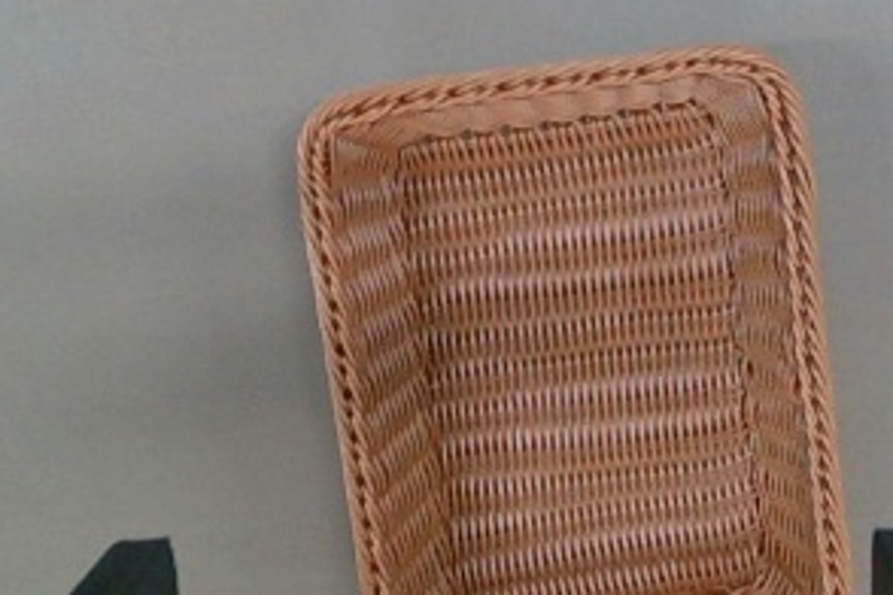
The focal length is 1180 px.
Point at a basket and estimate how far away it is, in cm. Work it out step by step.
Position in the image: (560, 256)
Opposite edges: (340, 425), (826, 368)
Apparent size = sqrt((826 - 340)^2 + (425 - 368)^2) = 489 px
Actual size ≈ 23.9 cm
Depth = focal length * actual size / apparent size = 1180 * 23.9 / 489 = 57.7 cm
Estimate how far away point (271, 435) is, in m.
0.646
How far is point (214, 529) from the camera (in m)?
0.654
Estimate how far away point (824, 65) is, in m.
0.609
